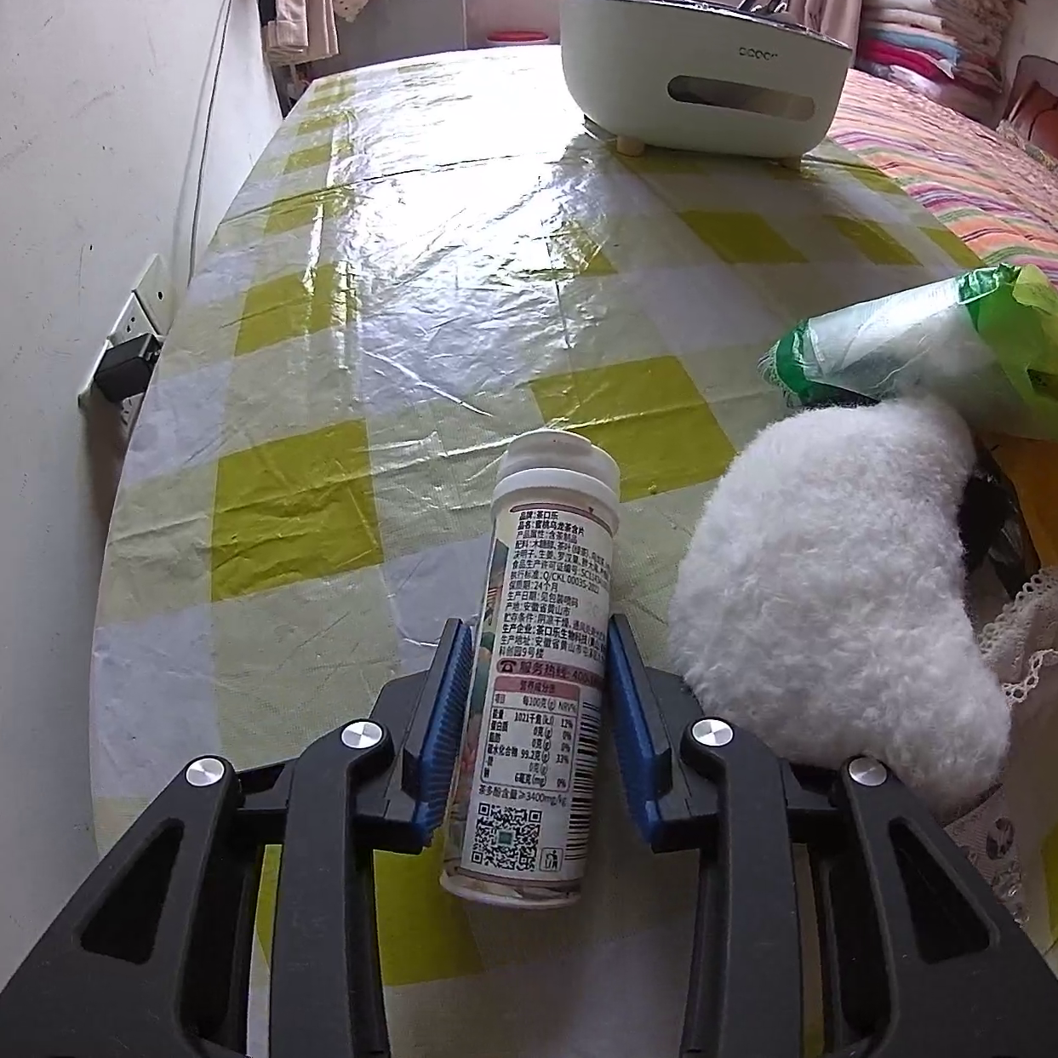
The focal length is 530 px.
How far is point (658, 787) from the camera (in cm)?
7.0
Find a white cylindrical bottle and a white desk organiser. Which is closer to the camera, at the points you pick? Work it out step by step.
White cylindrical bottle: at (556, 531), depth ≈ 10.9 cm
White desk organiser: at (700, 80), depth ≈ 23.4 cm
Compare the depths: 10.9 < 23.4
Closer to the camera: white cylindrical bottle
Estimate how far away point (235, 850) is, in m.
0.06
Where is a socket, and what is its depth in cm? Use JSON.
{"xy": [134, 323], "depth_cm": 42.9}
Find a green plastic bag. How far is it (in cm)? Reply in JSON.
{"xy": [956, 352], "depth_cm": 8.7}
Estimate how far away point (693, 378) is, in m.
0.18
